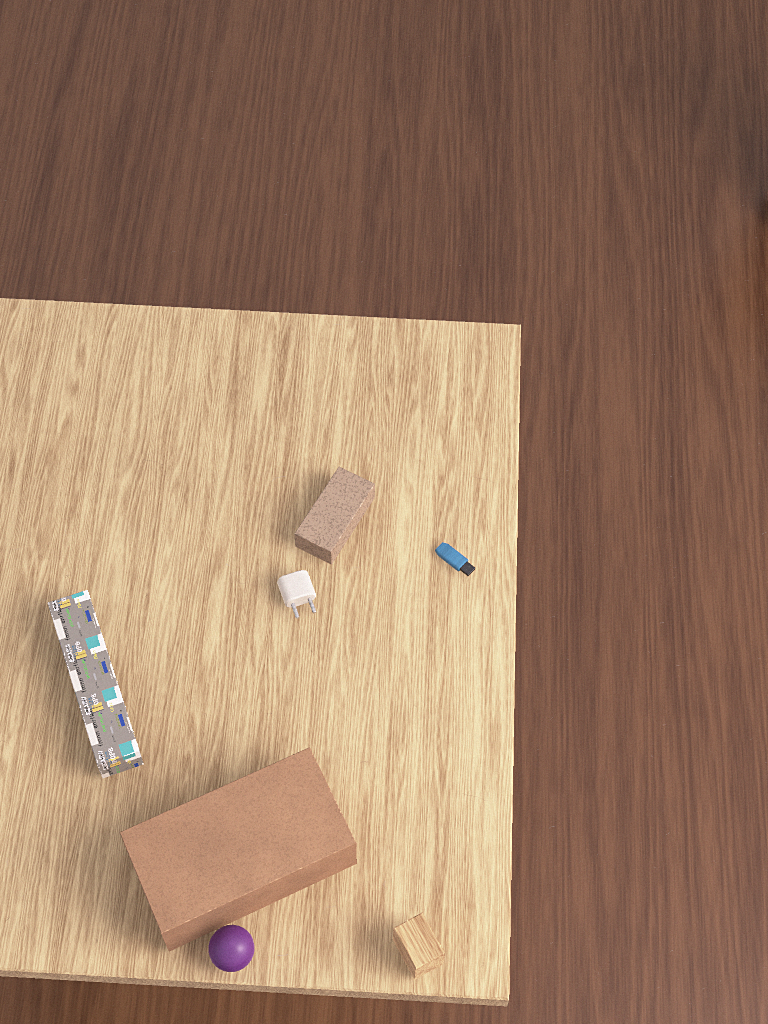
the plug at (454, 558) camera range: 5.7 feet
dist the box at (95, 684) to the plug at (454, 558): 1.3 feet
depth reading for the surface at (702, 88): 9.9 feet
direct distance the ball at (231, 948)–the surface at (219, 625): 1.2 feet
measured distance the surface at (205, 849) to the surface at (90, 748): 0.6 feet
distant one of the surface at (540, 347), the ball at (231, 948): the surface at (540, 347)
